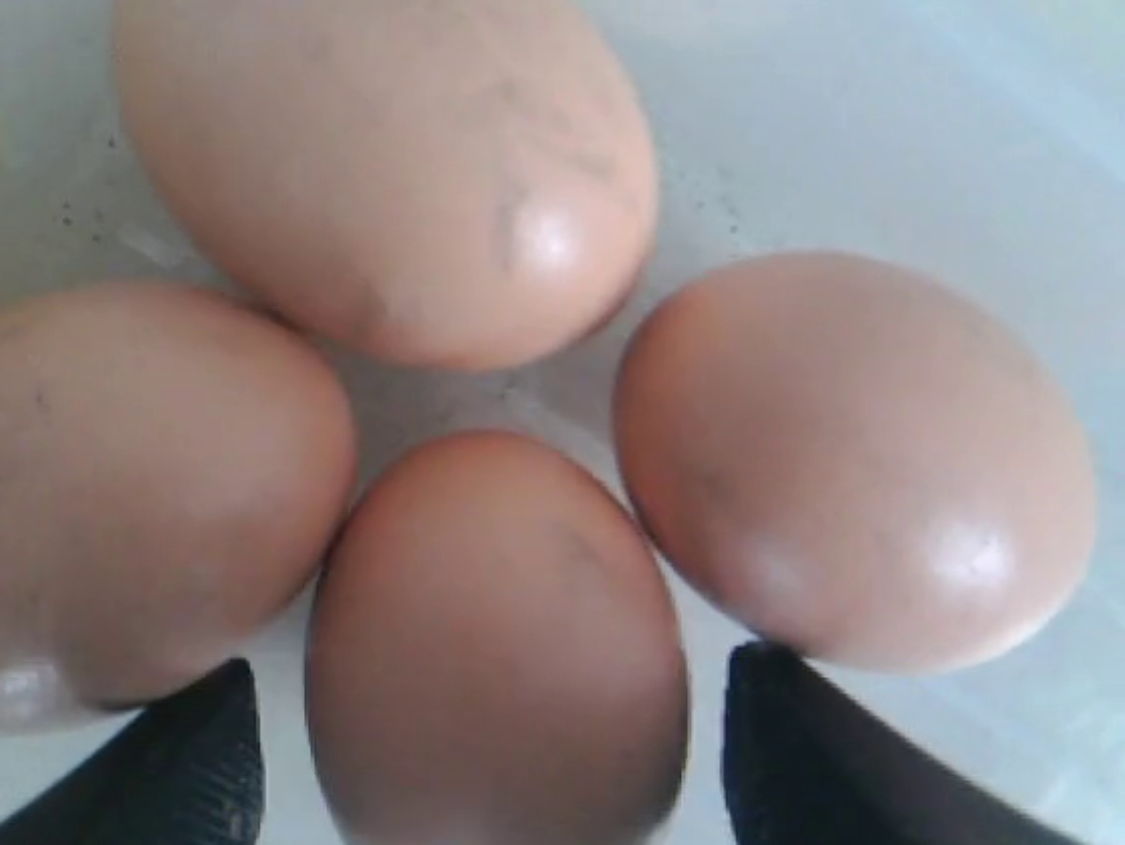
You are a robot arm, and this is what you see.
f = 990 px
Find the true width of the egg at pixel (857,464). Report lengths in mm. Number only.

54

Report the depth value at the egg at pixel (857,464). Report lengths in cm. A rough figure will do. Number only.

10

